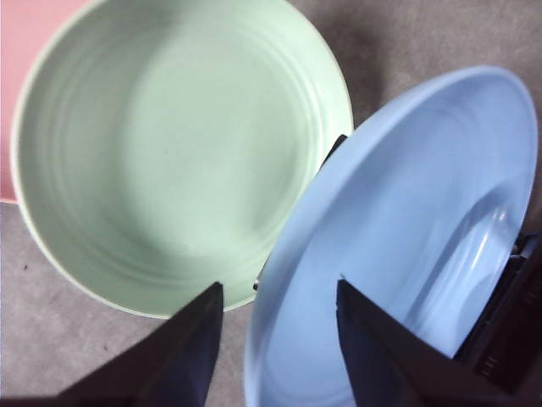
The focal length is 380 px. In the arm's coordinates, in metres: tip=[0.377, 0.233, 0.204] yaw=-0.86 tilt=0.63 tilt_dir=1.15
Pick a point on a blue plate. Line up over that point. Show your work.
Blue plate: at (411, 214)
Spot straight below the gripper: (280, 294)
Gap right in the image ≈ 0.045 m
Gap up in the image ≈ 0.039 m
Image right, in the arm's axes = (cos(yaw), sin(yaw)) = (cos(-0.86), sin(-0.86)) = (0.652, -0.758)
Image up, in the arm's axes = (-sin(yaw), cos(yaw)) = (0.758, 0.652)
Move = gap right × image right + gap up × image up = 0.045 × (0.652, -0.758) + 0.039 × (0.758, 0.652) = (0.059, -0.009) m
New position = tip + move = (0.377, 0.233) + (0.059, -0.009) = (0.436, 0.224) m
Length of the move = √(0.059² + (-0.009)²) = 0.060 m
Lined up to begin with (within 0.02 m)? 0.060 ≥ 0.02, so no
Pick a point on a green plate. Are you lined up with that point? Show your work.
Green plate: at (178, 122)
Spot straight below the gripper: (280, 294)
Gap right in the image ≈ -0.083 m
Gap up in the image ≈ 0.094 m
Image right, in the arm's axes = (cos(yaw), sin(yaw)) = (cos(-0.86), sin(-0.86)) = (0.652, -0.758)
Image up, in the arm's axes = (-sin(yaw), cos(yaw)) = (0.758, 0.652)
Move = gap right × image right + gap up × image up = -0.083 × (0.652, -0.758) + 0.094 × (0.758, 0.652) = (0.017, 0.124) m
New position = tip + move = (0.377, 0.233) + (0.017, 0.124) = (0.394, 0.357) m
Length of the move = √(0.017² + 0.124²) = 0.125 m
Lined up (within 0.02 m)? 0.125 ≥ 0.02, so no
